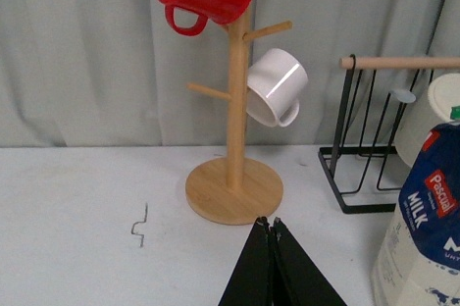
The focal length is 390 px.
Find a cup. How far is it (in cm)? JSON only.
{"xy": [277, 78], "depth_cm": 44.8}
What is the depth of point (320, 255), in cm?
43.4
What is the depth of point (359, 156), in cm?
59.1
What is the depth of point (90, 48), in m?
0.488
